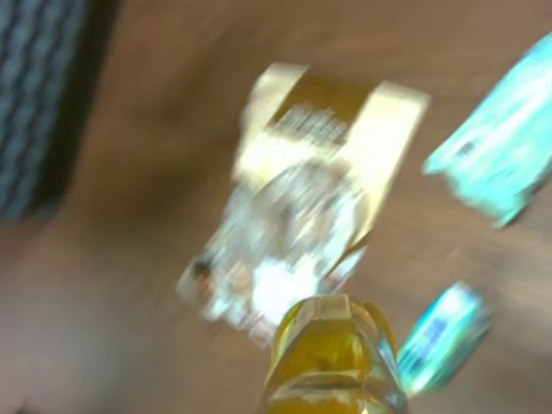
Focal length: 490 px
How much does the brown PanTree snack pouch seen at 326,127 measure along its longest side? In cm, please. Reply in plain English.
About 22.1 cm.
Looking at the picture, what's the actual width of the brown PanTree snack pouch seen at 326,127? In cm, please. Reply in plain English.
roughly 12.2 cm
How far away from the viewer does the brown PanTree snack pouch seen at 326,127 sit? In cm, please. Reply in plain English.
Roughly 39.3 cm from the viewpoint.
